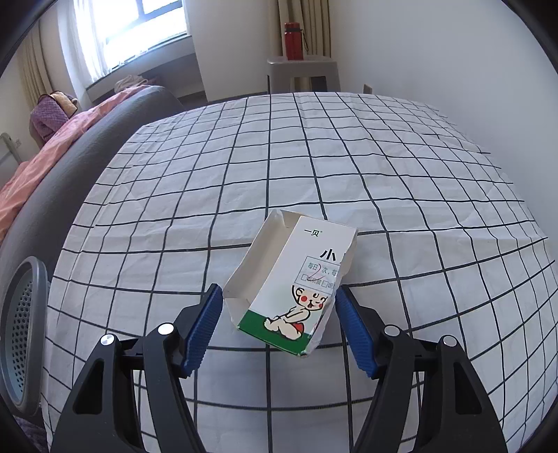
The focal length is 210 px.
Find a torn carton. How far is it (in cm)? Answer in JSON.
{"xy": [279, 294], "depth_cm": 11.1}
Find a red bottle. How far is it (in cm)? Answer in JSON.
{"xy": [295, 51], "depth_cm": 65.1}
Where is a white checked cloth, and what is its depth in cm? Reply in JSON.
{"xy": [452, 255], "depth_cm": 13.8}
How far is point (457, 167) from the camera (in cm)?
21.0
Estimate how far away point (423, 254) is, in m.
0.143
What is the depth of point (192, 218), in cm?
18.9
